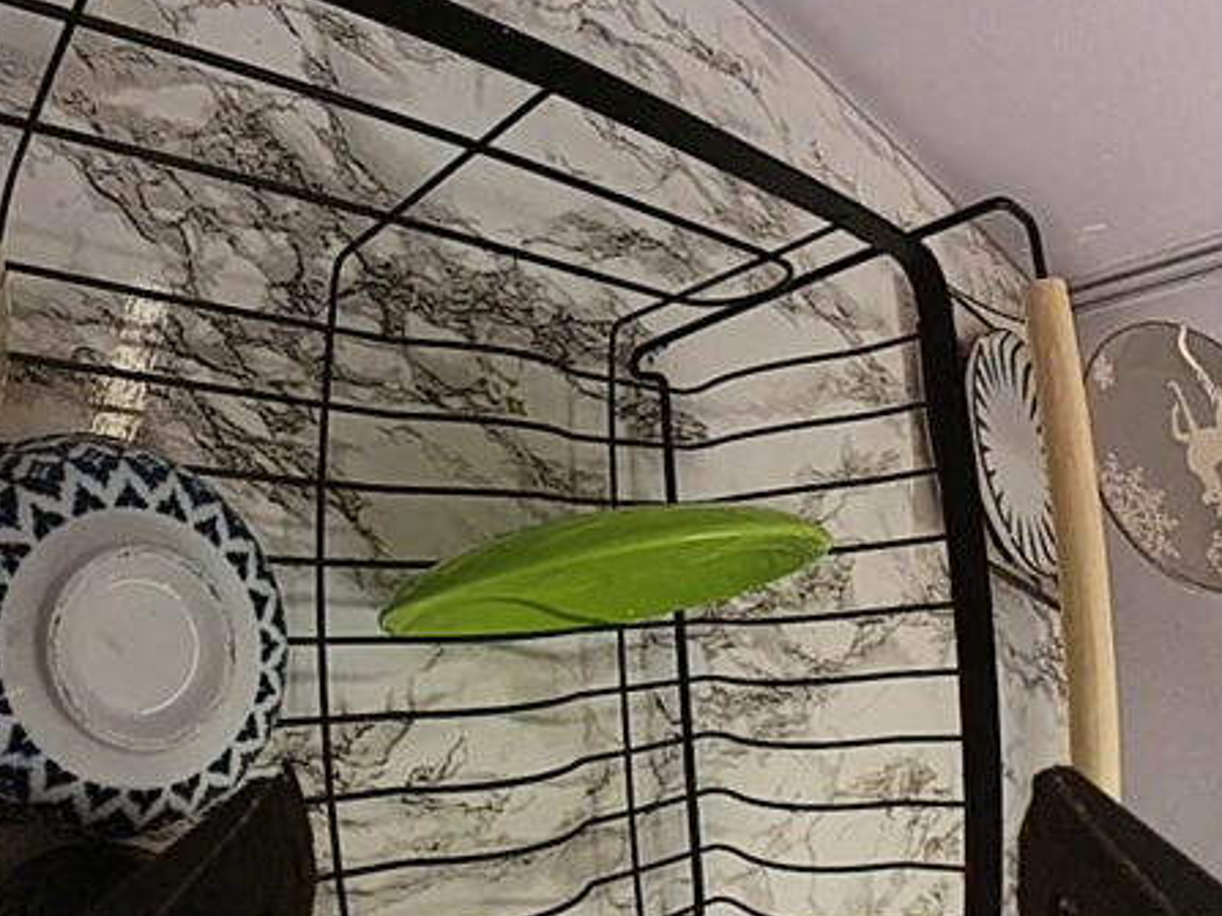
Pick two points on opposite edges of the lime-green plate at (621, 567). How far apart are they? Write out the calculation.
True span ≈ 13.0 cm
Edge pixels: (402, 589), (829, 543)
Span in pixels = √((829 − 402)² + (589 − 543)²) = 429 px
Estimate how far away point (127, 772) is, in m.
0.179
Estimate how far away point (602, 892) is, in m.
0.351
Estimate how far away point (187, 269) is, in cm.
29.1
